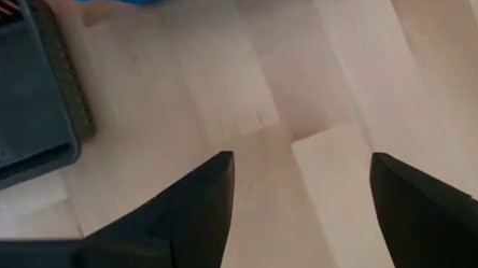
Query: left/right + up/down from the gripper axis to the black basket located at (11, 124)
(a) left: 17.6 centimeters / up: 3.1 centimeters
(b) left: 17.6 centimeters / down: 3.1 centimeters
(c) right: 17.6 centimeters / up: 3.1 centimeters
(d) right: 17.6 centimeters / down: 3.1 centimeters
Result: b
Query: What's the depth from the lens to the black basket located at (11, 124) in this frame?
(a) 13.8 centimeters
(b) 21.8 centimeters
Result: b
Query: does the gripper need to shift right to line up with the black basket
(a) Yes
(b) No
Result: b
